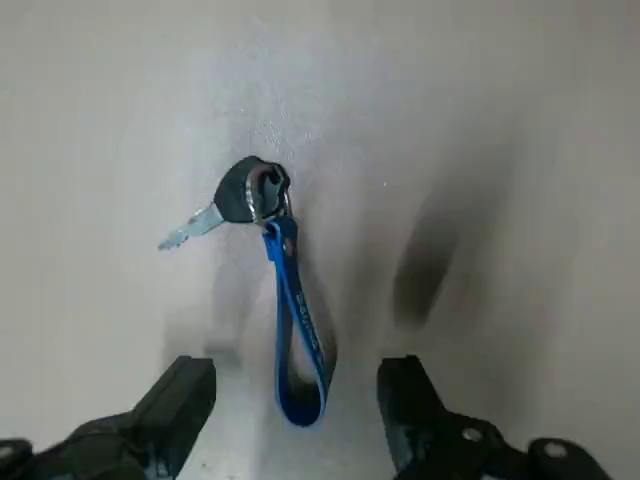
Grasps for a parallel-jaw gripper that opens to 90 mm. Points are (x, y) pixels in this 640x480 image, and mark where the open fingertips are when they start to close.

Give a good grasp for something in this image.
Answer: [[248, 301], [329, 286]]

